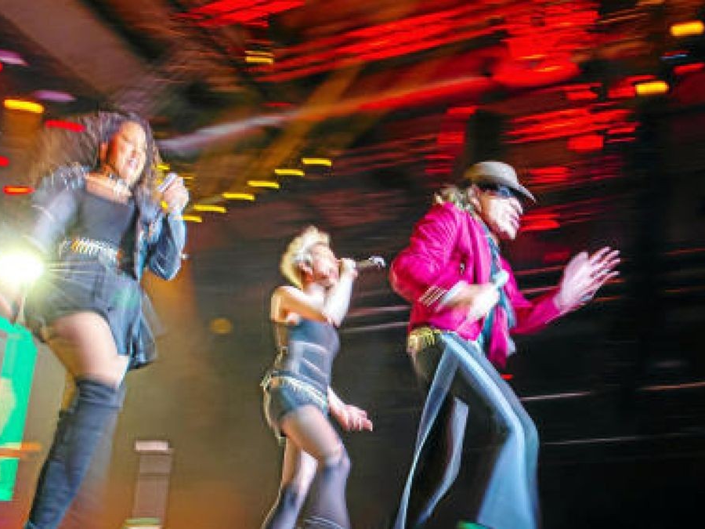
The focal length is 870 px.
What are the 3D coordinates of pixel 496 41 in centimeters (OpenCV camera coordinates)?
(79, -123, 477)

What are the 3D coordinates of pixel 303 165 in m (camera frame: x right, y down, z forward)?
(-0.29, -0.59, 5.18)

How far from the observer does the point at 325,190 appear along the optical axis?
511cm

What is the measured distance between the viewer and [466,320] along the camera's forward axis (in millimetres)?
3388

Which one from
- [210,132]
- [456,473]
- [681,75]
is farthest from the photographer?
[210,132]

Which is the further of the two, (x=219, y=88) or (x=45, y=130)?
(x=219, y=88)

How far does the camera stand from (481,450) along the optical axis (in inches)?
126

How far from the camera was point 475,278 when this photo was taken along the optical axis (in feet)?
11.6

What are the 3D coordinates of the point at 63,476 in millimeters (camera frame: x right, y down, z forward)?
(-927, 680, 2820)

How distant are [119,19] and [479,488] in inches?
147

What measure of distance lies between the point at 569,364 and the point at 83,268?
2359 millimetres

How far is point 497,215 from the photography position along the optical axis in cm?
374

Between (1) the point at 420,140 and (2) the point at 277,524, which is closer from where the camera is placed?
(2) the point at 277,524

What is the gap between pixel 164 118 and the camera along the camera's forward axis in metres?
5.41

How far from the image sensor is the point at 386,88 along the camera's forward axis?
16.9 feet

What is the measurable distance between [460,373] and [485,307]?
270mm

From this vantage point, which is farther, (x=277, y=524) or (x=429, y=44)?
(x=429, y=44)

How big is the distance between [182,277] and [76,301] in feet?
6.48

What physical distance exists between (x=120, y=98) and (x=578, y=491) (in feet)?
11.4

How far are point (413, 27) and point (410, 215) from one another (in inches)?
44.4

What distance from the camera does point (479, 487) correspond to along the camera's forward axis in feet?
10.2

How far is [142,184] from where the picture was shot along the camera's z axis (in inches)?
136

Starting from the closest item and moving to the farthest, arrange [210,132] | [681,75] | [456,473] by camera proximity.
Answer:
[456,473]
[681,75]
[210,132]
